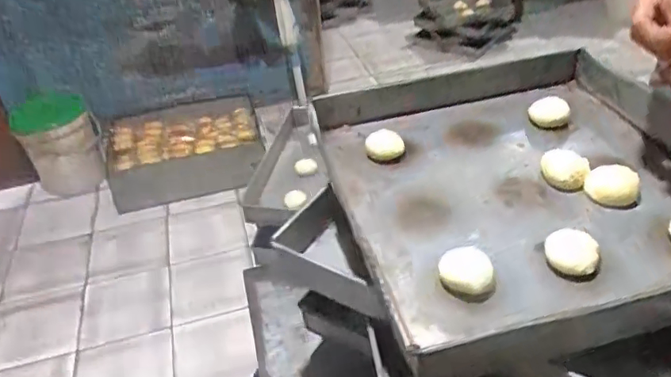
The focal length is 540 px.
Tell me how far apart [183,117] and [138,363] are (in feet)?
4.843

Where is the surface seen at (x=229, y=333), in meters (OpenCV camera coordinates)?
(-0.353, 0.485, 1.812)

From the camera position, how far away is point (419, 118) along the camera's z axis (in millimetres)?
855

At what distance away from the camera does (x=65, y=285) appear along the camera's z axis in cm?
204.6

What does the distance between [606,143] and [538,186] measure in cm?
15.7

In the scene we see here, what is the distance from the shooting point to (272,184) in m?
1.468

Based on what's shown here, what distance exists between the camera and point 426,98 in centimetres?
84.8

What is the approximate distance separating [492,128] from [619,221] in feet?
0.729

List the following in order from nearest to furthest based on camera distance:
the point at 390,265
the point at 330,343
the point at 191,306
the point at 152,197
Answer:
the point at 390,265 < the point at 330,343 < the point at 191,306 < the point at 152,197

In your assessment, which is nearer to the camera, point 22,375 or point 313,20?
point 22,375

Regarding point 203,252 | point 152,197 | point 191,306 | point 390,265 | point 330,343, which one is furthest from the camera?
point 152,197

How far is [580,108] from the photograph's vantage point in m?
0.765

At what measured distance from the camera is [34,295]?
2.021 metres

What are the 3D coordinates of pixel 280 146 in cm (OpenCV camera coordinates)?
(-14.8, -11.2, 146.5)

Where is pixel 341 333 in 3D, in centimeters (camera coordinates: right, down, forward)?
(0.8, 19.4, 72.6)

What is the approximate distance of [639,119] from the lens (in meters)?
0.746

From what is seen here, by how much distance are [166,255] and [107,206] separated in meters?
0.641

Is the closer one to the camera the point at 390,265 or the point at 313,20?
the point at 390,265

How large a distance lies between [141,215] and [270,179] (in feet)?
4.001

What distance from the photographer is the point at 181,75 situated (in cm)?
268.2

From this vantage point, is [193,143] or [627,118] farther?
[193,143]

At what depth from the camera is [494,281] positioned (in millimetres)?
554

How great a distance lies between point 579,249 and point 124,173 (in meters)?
2.282
